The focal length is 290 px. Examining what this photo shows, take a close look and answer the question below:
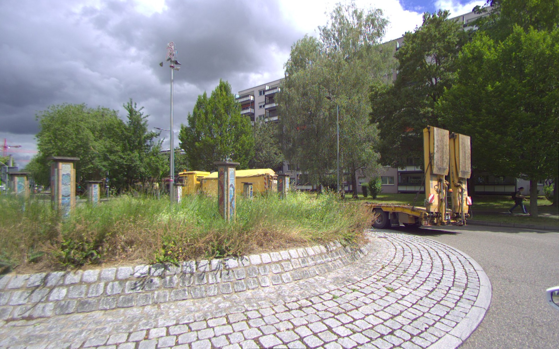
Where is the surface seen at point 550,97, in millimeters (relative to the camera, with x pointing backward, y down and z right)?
(-11123, -2950, 10427)

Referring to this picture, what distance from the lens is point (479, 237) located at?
8.94 metres

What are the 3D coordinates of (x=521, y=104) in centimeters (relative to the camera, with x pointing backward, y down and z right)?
(-1193, -288, 996)

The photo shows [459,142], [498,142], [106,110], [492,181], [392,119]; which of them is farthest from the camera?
[106,110]

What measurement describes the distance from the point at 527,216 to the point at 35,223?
17.9 metres

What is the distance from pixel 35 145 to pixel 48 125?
5695mm

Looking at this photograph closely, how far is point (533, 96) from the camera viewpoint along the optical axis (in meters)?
11.5

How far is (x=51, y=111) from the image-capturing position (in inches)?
2473

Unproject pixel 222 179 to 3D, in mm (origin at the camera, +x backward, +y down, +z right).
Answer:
(-5966, 51, -1233)

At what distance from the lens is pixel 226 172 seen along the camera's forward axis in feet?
19.8

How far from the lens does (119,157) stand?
4158 cm

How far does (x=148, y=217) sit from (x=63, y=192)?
2713 mm

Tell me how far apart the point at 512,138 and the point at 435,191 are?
239 inches

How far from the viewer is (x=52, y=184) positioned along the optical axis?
17.1 feet

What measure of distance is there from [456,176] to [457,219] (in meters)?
1.43

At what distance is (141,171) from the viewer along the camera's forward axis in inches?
1748

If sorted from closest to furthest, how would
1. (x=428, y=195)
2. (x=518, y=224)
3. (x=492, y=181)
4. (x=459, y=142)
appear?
(x=428, y=195) < (x=459, y=142) < (x=518, y=224) < (x=492, y=181)

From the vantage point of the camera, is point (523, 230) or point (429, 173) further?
point (523, 230)

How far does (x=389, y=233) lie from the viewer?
29.3 ft

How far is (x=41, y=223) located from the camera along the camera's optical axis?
355cm

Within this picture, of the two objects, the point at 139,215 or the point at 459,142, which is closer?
the point at 139,215

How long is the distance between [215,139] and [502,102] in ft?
58.8

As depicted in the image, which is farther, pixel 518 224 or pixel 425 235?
pixel 518 224
